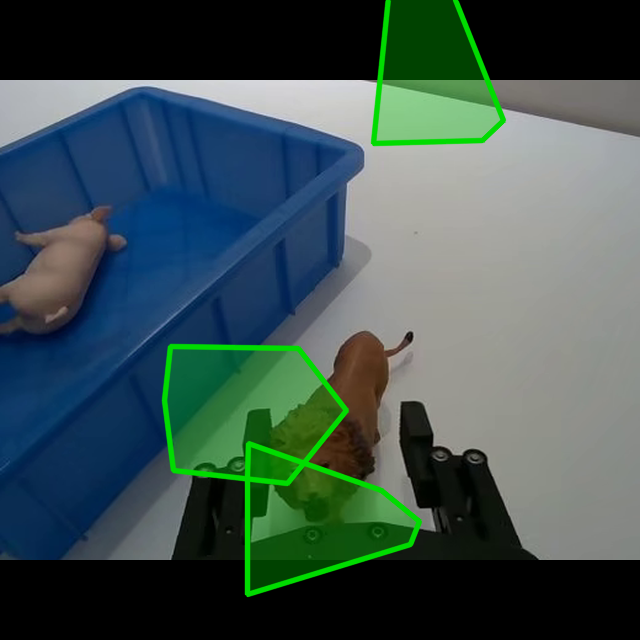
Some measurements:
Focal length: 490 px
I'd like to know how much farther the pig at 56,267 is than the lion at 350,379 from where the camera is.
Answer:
7.9 cm more distance.
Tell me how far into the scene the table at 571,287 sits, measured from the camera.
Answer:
Close to 28.3 cm.
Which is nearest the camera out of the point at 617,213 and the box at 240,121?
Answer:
The box at 240,121, I think.
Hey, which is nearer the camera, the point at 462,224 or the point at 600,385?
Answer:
The point at 600,385 is closer.
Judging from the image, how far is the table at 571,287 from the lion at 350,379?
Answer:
That's roughly 17.8 cm.
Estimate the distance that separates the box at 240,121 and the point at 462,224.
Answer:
Roughly 16.0 cm in a straight line.
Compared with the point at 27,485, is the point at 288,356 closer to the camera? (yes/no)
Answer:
No
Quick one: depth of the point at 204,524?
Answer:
Roughly 13.0 cm from the viewpoint.
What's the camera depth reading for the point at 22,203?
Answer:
The point at 22,203 sits about 27.7 cm away.
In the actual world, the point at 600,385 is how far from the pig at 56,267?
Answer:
Close to 28.6 cm.
